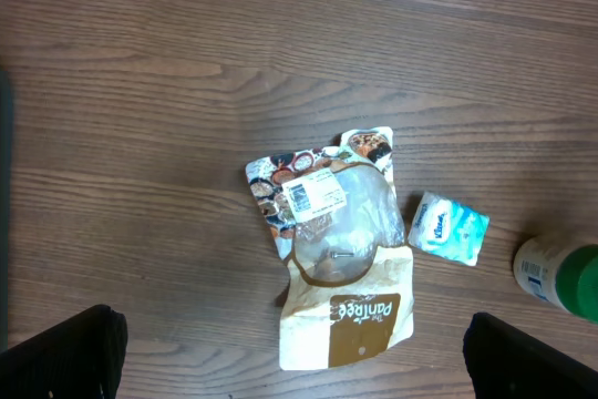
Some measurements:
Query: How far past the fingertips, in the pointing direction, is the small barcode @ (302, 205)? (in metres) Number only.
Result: 0.210
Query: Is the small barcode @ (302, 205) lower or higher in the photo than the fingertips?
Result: higher
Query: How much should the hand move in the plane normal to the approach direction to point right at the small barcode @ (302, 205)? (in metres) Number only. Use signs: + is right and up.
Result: 0.009, -0.071
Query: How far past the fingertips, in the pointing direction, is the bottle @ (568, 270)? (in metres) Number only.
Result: 0.180
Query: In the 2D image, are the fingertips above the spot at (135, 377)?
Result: yes
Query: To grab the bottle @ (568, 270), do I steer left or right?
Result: right
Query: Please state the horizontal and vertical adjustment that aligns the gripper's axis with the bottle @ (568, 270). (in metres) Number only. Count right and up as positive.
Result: 0.239, -0.118
